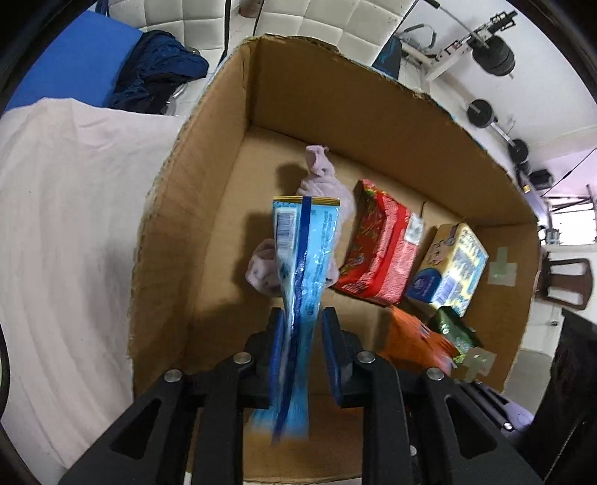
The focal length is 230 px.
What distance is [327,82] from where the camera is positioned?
0.113 meters

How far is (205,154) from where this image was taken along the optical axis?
10.3cm

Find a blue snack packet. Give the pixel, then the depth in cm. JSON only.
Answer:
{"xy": [304, 257], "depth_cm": 13.0}

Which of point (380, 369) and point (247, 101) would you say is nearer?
point (380, 369)

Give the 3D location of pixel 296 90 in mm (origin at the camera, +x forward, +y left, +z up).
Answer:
(126, 5, 109)

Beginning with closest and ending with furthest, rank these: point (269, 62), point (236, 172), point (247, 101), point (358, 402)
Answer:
point (358, 402)
point (269, 62)
point (247, 101)
point (236, 172)

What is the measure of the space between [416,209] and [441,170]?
6.1 cm

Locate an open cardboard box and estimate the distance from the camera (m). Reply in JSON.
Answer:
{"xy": [209, 157], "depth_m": 0.111}

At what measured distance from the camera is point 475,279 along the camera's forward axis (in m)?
0.185

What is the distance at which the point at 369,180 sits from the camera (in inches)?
8.10

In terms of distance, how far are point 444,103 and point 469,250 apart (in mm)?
1734

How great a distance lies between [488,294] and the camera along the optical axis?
0.210 meters

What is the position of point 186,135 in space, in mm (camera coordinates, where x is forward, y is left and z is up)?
(75, 47, 47)

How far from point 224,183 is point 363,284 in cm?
13.4

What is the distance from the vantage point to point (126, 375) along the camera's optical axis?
151 millimetres

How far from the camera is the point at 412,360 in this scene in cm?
10.9

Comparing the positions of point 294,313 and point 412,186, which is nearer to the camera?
point 294,313

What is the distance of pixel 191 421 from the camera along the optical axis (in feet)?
0.180

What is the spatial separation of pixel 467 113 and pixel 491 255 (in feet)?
6.137
